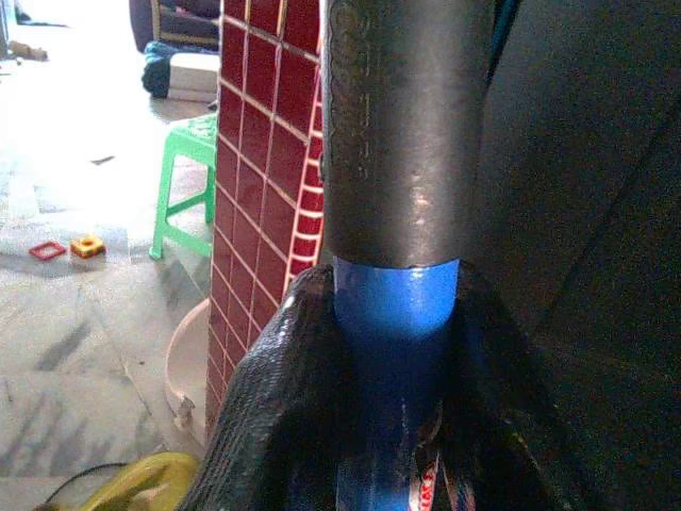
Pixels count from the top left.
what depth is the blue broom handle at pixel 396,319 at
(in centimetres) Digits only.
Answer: 6.6
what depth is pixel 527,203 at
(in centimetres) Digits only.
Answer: 35.6
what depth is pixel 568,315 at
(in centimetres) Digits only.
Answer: 40.0
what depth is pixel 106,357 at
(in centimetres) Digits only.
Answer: 97.8
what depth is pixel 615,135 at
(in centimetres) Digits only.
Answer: 30.9
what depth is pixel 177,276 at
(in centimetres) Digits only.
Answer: 124.9
